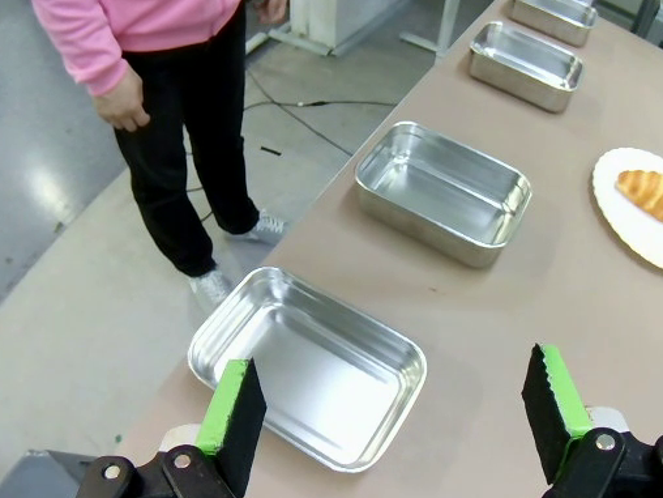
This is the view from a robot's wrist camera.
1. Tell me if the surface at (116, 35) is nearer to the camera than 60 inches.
yes
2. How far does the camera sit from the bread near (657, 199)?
about 21.5 inches
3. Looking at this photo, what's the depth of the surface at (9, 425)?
about 44.9 inches
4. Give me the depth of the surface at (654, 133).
about 26.3 inches
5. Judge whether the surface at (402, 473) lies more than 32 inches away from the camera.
no
